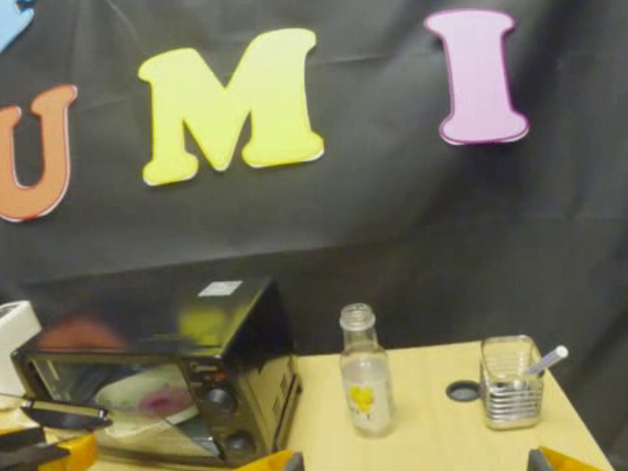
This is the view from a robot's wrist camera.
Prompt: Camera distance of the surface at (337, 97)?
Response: 775 millimeters

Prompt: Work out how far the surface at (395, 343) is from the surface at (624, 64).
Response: 818 millimeters

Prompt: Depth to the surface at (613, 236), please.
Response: 737 millimeters

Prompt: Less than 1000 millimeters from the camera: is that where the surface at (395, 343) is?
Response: Yes

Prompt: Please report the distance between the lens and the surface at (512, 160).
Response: 745 millimeters

